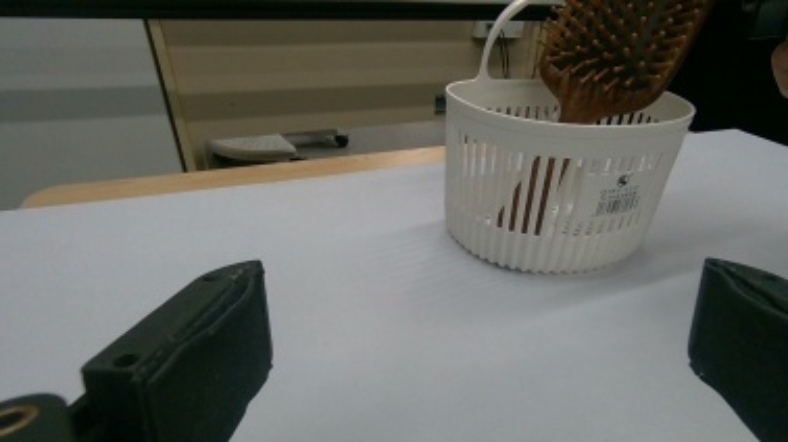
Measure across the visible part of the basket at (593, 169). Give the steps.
Actual span ≈ 15.2 cm
Edges: (447, 95), (649, 220)
Span in pixels = √((649 − 447)² + (220 − 95)²) = 238 px
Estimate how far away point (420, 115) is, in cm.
155.6
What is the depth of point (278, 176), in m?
0.452
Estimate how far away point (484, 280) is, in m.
0.288
